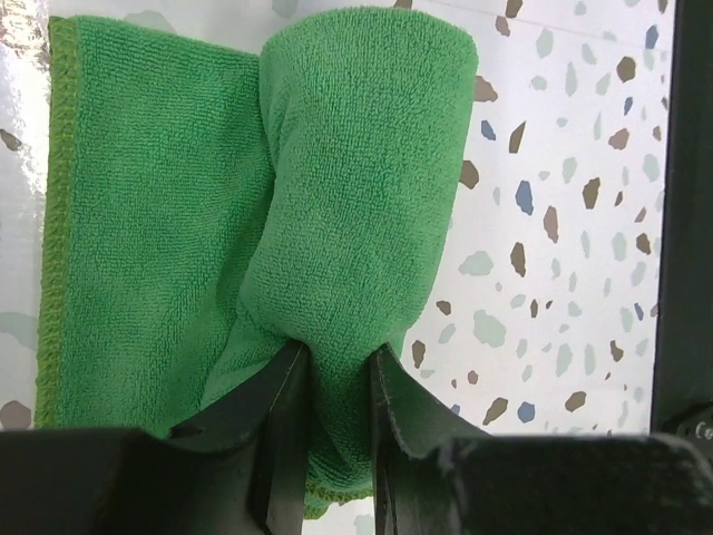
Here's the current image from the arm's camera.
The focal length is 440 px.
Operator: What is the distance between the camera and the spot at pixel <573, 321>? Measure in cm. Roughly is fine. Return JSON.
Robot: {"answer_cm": 26}
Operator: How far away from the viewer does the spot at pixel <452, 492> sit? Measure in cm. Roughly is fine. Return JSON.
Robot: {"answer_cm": 4}
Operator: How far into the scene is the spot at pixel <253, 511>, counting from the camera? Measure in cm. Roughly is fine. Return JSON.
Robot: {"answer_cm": 7}
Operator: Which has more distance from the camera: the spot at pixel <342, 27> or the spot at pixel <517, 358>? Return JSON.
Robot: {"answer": "spot at pixel <517, 358>"}
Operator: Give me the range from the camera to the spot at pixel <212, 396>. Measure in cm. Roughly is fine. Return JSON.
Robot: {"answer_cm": 14}
